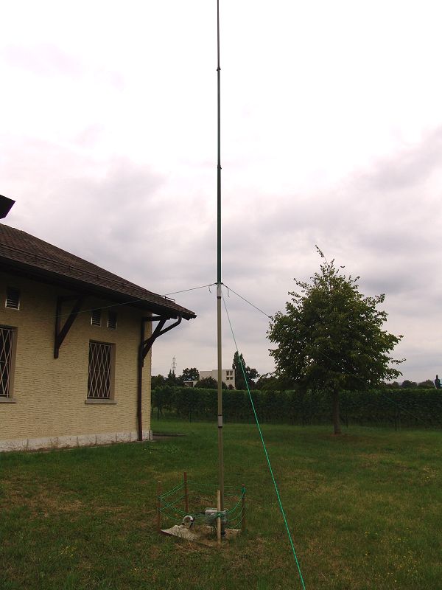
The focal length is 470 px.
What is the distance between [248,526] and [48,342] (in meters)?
7.52

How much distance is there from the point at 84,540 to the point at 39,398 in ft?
21.3

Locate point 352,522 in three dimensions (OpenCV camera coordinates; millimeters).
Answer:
(2167, 3745, 7824)

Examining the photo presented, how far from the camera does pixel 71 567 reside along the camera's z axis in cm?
555

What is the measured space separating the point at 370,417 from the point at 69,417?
22.0 metres

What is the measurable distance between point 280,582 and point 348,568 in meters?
1.04

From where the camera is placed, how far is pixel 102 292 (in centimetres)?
1317

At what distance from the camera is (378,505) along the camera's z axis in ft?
29.5

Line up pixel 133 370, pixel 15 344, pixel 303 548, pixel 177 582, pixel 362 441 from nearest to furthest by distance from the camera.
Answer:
1. pixel 177 582
2. pixel 303 548
3. pixel 15 344
4. pixel 133 370
5. pixel 362 441

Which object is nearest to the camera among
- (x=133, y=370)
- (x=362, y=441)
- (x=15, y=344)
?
(x=15, y=344)

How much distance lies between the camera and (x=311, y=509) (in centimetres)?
863

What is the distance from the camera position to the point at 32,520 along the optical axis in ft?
22.8

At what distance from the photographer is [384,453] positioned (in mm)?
15375

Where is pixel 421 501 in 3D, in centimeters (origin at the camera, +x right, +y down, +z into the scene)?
(394, 404, 932)

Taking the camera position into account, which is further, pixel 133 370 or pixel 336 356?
pixel 336 356

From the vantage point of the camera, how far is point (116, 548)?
6219 mm

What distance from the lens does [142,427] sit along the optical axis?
51.0 ft

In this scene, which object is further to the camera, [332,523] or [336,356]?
[336,356]

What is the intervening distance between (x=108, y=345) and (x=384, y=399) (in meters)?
20.3

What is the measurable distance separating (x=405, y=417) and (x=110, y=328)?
2135 centimetres

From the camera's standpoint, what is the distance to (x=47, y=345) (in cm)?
1256

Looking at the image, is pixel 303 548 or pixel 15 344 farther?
pixel 15 344

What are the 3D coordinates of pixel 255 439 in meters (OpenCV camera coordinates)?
(1.33, 5.63, 18.45)
